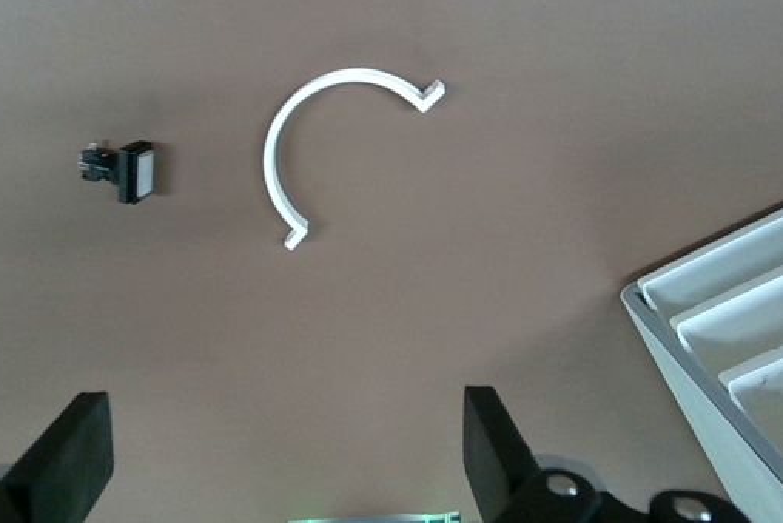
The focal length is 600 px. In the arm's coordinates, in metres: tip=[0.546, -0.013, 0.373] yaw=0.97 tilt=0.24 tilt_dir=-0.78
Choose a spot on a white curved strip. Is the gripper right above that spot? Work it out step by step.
White curved strip: at (421, 99)
Spot straight below the gripper: (334, 109)
Error right in the picture ≈ 0.074 m
Error up in the picture ≈ 0.013 m
Picture right, in the arm's axes = (cos(yaw), sin(yaw)) = (cos(0.97), sin(0.97)) = (0.565, 0.825)
Picture up, in the arm's axes = (-sin(yaw), cos(yaw)) = (-0.825, 0.565)
Move = error right × picture right + error up × picture up = 0.074 × (0.565, 0.825) + 0.013 × (-0.825, 0.565) = (0.031, 0.068) m
New position = tip + move = (0.546, -0.013) + (0.031, 0.068) = (0.577, 0.055) m
Distance to move = √(0.031² + 0.068²) = 0.075 m
Lined up (within 0.02 m)? 0.075 ≥ 0.02, so no
